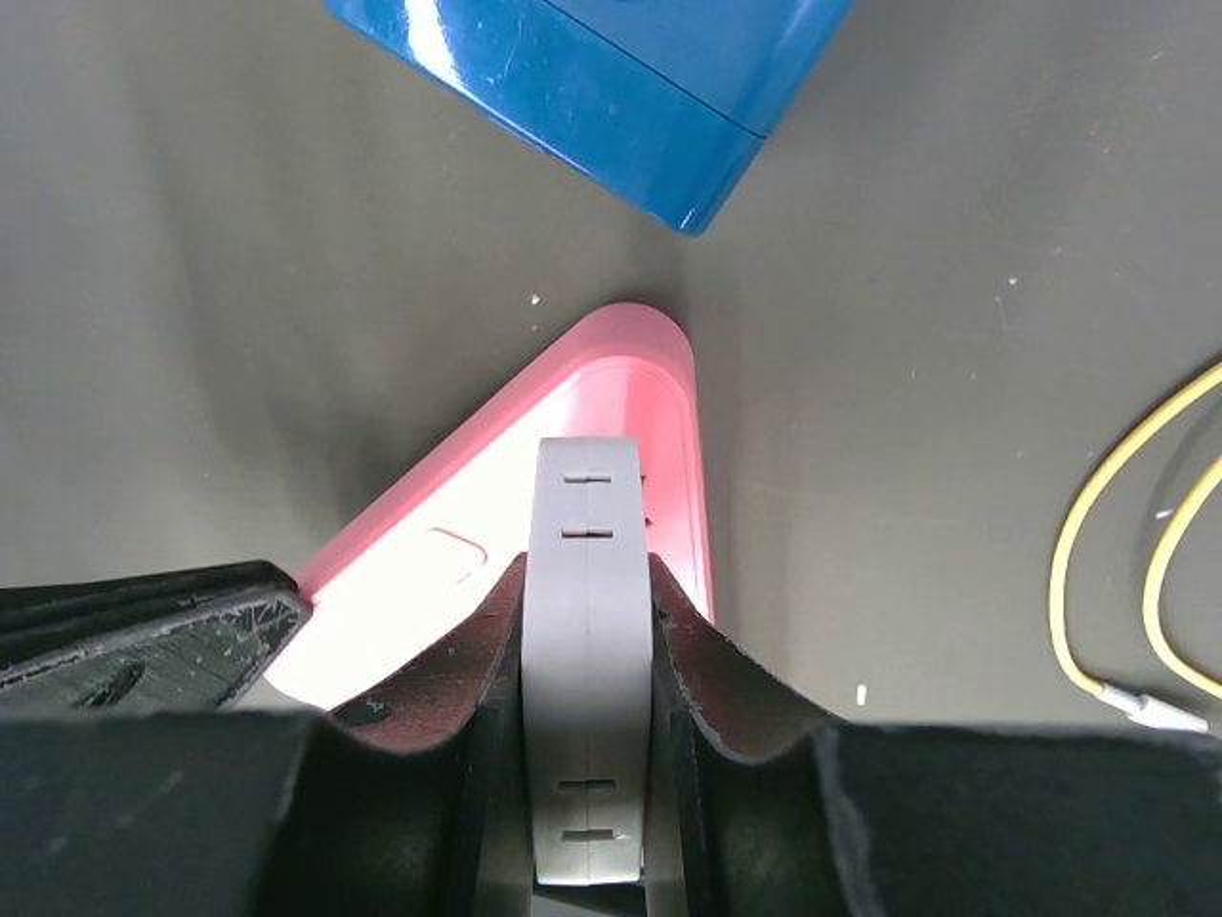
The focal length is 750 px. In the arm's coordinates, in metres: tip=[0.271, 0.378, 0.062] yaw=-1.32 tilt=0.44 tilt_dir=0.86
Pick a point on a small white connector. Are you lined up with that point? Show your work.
Small white connector: at (1148, 711)
Going straight down, the gripper lands at: (643, 456)
Gap right in the image: about 0.133 m
Gap up in the image: about -0.053 m
Image right, in the arm's axes = (cos(yaw), sin(yaw)) = (cos(-1.32), sin(-1.32)) = (0.248, -0.969)
Image up, in the arm's axes = (-sin(yaw), cos(yaw)) = (0.969, 0.248)
Move = gap right * image right + gap up * image up = 0.133 * (0.248, -0.969) + (-0.053) * (0.969, 0.248) = (-0.018, -0.142) m
New position = tip + move = (0.271, 0.378) + (-0.018, -0.142) = (0.253, 0.236) m
Length of the move = sqrt((-0.018)^2 + (-0.142)^2) = 0.143 m
Lined up (within 0.02 m)? 0.143 >= 0.02, so no
